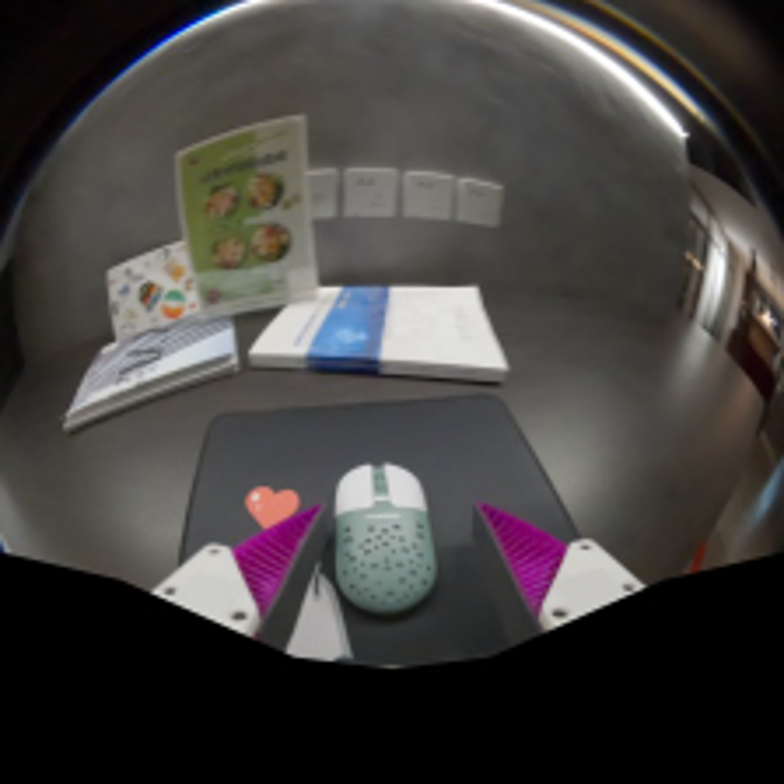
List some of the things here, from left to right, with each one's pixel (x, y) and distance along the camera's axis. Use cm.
1. white wall switch: [211, 586], 7.0 cm
2. green menu sign: [243, 194], 33.7 cm
3. white wall switch: [323, 187], 41.9 cm
4. white wall switch: [365, 190], 43.5 cm
5. white notebook: [386, 330], 37.6 cm
6. green computer mouse: [386, 558], 15.0 cm
7. white wall switch: [425, 194], 45.5 cm
8. black mouse pad: [467, 453], 25.5 cm
9. white wall switch: [477, 201], 47.4 cm
10. white wall switch: [589, 579], 6.8 cm

